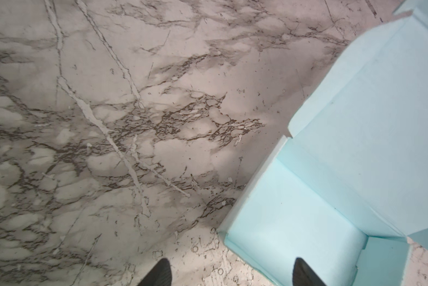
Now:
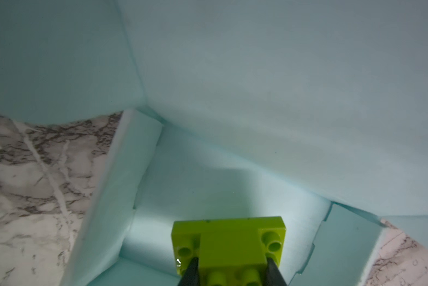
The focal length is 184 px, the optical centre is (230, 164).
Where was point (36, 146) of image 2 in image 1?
[115, 141]
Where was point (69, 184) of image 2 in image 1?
[138, 163]
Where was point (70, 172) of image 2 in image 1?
[139, 155]
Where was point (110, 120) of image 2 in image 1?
[163, 118]
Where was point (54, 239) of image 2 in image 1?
[130, 206]
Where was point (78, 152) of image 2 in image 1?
[144, 141]
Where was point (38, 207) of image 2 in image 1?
[118, 183]
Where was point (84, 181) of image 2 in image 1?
[149, 160]
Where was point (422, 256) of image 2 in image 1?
hidden
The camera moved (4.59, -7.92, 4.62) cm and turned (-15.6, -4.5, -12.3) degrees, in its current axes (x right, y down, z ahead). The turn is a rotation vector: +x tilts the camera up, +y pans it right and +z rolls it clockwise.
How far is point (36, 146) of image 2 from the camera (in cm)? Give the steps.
Same point in image 1: (115, 141)
Lens distortion: small
Corrected for the turn = (115, 141) rotated by (15.6, 4.5, 12.3) degrees = (138, 65)
Parallax in x = 138 - 36 = 102 px
Pixels from centre = 138 - 230 = -92 px
Depth = (focal length * move right - pixels from centre * move ahead) / parallax = (184 * 4.59 - (-92) * 4.62) / 102 = (844.56 - (-425.04)) / 102 = 1269.6 / 102 = 12.4 cm
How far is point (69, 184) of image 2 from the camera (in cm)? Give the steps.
Same point in image 1: (138, 163)
Lens distortion: small
Corrected for the turn = (138, 163) rotated by (15.6, 4.5, 12.3) degrees = (159, 94)
Parallax in x = 159 - 69 = 90 px
Pixels from centre = 159 - 230 = -71 px
Depth = (focal length * move right - pixels from centre * move ahead) / parallax = (184 * 4.59 - (-71) * 4.62) / 90 = (844.56 - (-328.02)) / 90 = 1172.58 / 90 = 13.0 cm
